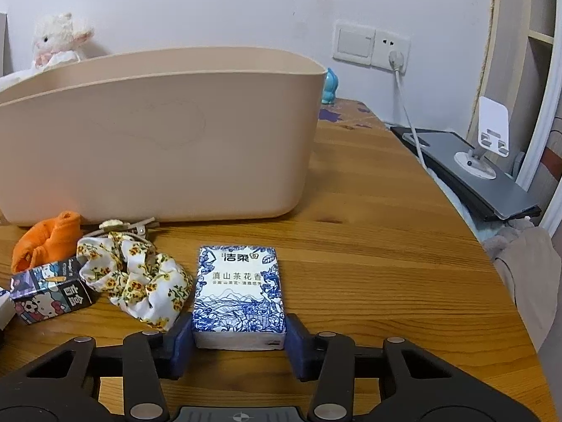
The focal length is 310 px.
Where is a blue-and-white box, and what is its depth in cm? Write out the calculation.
Pixel: (238, 308)
Endpoints: (195, 298), (281, 298)
Size in pixels = 281 - 195 = 86 px
Actual size ~ 4.1 cm
Distance = focal length * actual size / size in pixels = 310 * 4.1 / 86 = 14.8 cm
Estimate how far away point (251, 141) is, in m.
0.189
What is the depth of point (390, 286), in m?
0.196
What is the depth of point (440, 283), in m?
0.197
